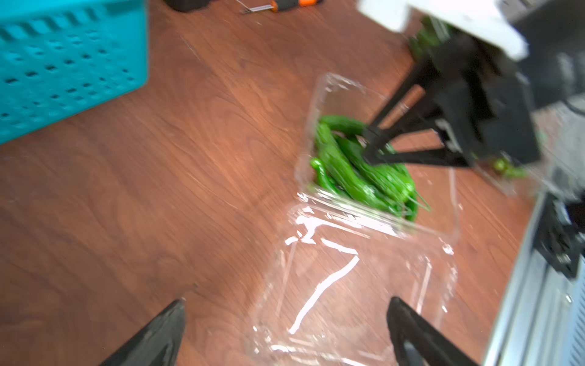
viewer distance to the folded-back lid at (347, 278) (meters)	0.210
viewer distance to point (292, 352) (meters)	0.179
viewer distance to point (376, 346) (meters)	0.199
